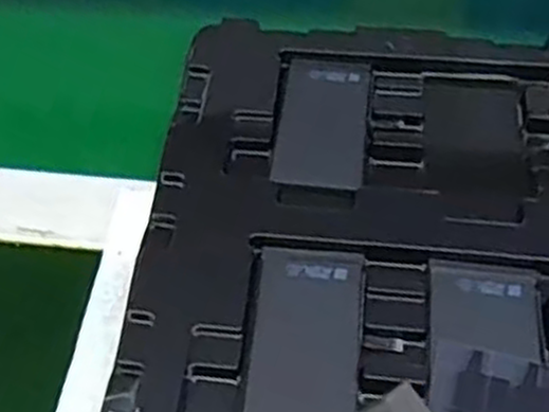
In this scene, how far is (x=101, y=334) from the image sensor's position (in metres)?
0.354

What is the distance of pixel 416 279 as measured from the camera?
1.181 ft

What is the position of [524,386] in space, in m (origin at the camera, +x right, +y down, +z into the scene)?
(0.096, 0.069, 0.324)

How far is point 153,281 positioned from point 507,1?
34.7 centimetres

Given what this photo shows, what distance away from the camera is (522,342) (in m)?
0.339

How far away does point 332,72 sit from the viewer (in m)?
0.445

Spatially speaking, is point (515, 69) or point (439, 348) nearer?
point (439, 348)

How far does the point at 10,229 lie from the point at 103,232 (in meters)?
0.045

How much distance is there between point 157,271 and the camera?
0.363 m

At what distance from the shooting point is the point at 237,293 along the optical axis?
0.353 metres

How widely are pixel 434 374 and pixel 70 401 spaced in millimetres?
147

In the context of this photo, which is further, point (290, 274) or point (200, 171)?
point (200, 171)

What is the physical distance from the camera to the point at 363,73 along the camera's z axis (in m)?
0.446

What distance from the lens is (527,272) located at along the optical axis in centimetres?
36.0

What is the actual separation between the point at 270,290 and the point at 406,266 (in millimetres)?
61

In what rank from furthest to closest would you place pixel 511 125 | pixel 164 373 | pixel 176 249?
1. pixel 511 125
2. pixel 176 249
3. pixel 164 373

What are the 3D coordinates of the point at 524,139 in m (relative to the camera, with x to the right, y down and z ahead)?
(0.121, -0.032, 0.410)

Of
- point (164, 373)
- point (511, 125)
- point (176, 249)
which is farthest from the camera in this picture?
point (511, 125)

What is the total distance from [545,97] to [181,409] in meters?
0.242

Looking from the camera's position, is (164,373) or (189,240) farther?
(189,240)

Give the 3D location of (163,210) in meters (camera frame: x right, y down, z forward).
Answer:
(-0.052, 0.002, 0.388)

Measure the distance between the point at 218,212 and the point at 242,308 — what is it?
0.052 meters

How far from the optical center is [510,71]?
1.458 ft
